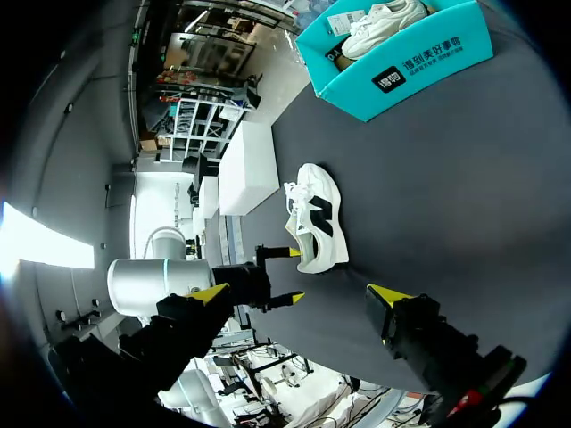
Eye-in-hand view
Query: Okay, the surface at (223, 174) versus the surface at (241, 224): which one's closer to the camera?
Result: surface at (223, 174)
Query: Need depth of the surface at (377, 125) from the camera. Report lengths in cm. No need to be exact.
Result: 36
Query: is the surface at (244, 339) closer than 300 centimetres to the camera
Result: Yes.
Query: Can you tell how far the surface at (416, 127) is from the camera? Report lengths in cm. No need to be exact.
Result: 29
Query: How far does the surface at (285, 86) lie from the point of view of this shot? Report lengths in cm. No need to be exact.
Result: 213
Query: Estimate the real-world distance between the surface at (285, 86) and the surface at (416, 127). Report lengths in cm. No need to be exact.
Result: 252
